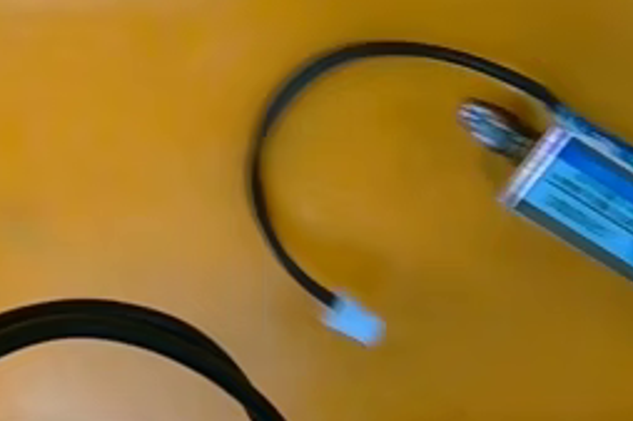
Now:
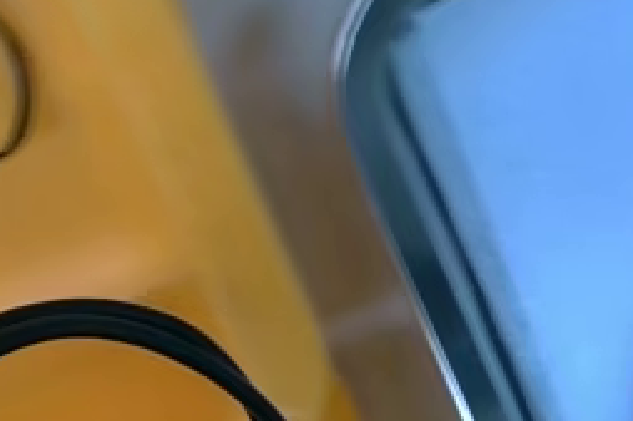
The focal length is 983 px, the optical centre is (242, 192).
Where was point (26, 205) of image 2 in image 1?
out of view
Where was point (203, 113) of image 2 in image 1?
out of view
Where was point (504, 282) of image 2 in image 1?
out of view
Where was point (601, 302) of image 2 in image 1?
out of view
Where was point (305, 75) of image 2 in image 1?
out of view
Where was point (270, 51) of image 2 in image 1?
out of view
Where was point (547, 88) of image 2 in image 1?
out of view
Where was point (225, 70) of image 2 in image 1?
out of view
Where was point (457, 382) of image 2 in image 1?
out of view
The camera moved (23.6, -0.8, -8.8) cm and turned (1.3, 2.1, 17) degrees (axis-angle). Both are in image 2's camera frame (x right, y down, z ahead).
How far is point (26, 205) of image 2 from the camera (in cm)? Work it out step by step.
Same point in image 1: out of view, so can't triangulate
Estimated depth ≈ 24.9 cm
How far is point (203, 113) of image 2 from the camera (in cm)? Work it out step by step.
Same point in image 1: out of view, so can't triangulate
Estimated depth ≈ 17.4 cm
